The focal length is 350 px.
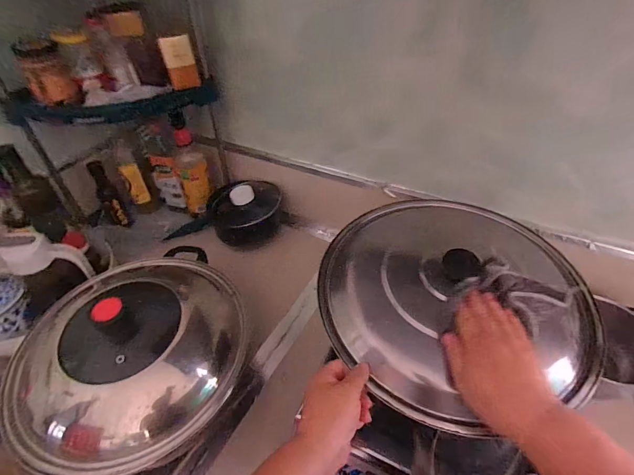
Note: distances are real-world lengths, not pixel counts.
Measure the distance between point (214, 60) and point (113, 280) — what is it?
45.6 centimetres

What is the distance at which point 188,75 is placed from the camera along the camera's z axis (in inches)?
24.90

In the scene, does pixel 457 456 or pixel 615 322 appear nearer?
pixel 457 456

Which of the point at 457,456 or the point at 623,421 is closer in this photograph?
the point at 457,456

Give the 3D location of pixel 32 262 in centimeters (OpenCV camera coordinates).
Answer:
(-44.7, 3.9, 55.3)

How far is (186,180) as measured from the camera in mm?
838

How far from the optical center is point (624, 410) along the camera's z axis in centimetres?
56.3

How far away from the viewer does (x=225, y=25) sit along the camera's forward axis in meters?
0.662

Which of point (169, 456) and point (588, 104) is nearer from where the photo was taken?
point (169, 456)

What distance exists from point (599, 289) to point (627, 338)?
7.24 inches

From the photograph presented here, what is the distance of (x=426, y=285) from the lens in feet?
1.403

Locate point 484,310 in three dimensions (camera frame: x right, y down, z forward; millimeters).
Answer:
(181, 79, 381)

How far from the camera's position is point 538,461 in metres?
0.280

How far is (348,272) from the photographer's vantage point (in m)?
0.475

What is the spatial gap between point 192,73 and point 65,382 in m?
0.532

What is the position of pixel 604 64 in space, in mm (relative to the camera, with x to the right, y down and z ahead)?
(405, -244, 497)

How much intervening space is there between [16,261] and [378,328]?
54.9 centimetres

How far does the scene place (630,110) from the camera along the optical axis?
1.667 feet

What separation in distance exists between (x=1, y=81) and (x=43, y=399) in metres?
0.525

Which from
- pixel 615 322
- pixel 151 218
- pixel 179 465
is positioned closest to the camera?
pixel 179 465

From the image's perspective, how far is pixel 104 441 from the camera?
1.572ft

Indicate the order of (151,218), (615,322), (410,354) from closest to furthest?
(410,354) < (615,322) < (151,218)

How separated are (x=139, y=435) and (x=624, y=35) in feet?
2.787
